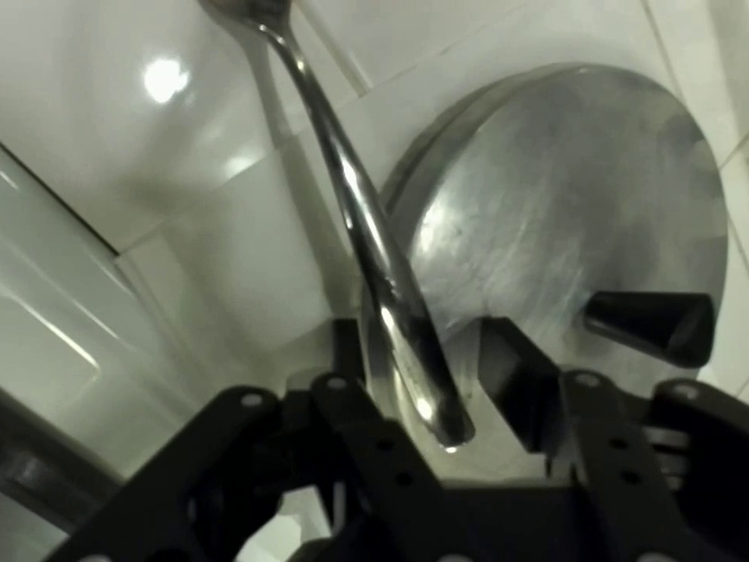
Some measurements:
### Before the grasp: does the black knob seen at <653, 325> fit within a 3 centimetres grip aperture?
Yep

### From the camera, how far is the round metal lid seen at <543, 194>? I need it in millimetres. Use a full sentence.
The round metal lid seen at <543, 194> sits 172 millimetres from the camera.

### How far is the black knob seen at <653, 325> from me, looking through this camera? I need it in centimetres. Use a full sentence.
The camera is separated from the black knob seen at <653, 325> by 16.9 centimetres.

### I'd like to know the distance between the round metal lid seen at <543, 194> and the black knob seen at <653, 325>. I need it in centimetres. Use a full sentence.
The round metal lid seen at <543, 194> and the black knob seen at <653, 325> are 5.0 centimetres apart.

